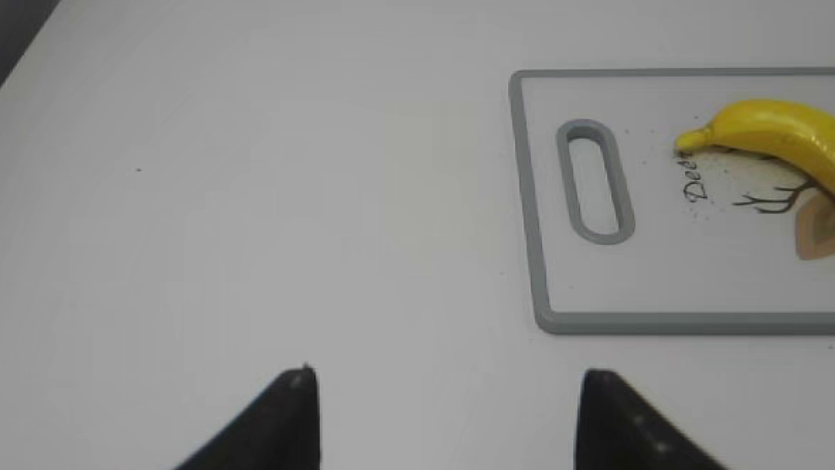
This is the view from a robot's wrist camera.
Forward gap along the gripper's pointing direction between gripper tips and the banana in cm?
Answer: 33.9 cm.
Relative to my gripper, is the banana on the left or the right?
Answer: Right.
